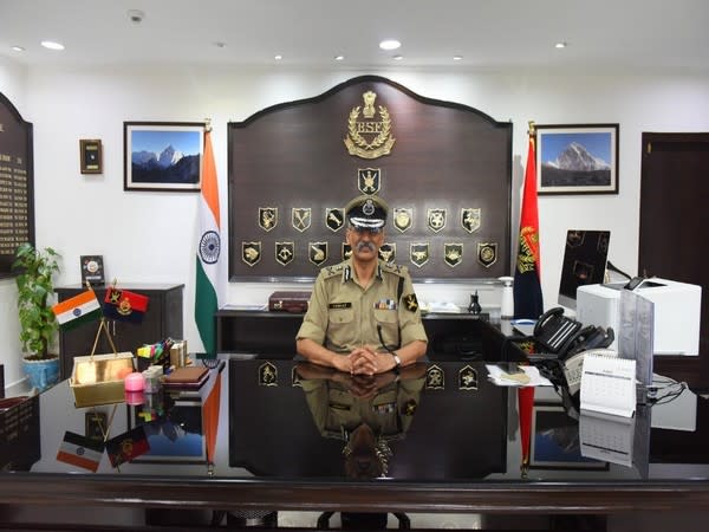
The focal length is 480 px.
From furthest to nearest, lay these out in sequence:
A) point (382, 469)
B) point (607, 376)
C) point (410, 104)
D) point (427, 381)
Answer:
point (410, 104)
point (427, 381)
point (607, 376)
point (382, 469)

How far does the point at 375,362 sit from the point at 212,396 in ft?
2.02

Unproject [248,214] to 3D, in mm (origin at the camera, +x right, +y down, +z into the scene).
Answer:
(-942, -458, 4297)

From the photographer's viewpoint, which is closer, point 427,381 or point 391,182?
point 427,381

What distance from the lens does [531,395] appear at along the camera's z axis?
1.53m

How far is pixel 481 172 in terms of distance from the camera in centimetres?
422

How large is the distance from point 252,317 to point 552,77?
335 cm

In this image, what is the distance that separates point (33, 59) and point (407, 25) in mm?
3192

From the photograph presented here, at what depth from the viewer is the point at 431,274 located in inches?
170

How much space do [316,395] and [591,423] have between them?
30.9 inches

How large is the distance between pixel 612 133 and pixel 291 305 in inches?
124

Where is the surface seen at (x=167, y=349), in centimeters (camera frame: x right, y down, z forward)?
(-67, 30, 173)

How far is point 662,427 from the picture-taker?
1271 millimetres

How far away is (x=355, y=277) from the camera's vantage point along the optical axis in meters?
2.32

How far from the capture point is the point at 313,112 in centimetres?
423

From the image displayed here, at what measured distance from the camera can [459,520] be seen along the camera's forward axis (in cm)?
120

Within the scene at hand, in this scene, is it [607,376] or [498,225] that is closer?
[607,376]

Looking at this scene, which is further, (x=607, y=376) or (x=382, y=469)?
(x=607, y=376)

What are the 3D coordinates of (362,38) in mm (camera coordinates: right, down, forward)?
(57, -1686, 3574)

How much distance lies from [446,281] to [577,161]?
156cm

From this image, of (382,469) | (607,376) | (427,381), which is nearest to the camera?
(382,469)

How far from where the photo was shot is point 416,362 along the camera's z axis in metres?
2.00

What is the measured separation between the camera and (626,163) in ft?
13.9
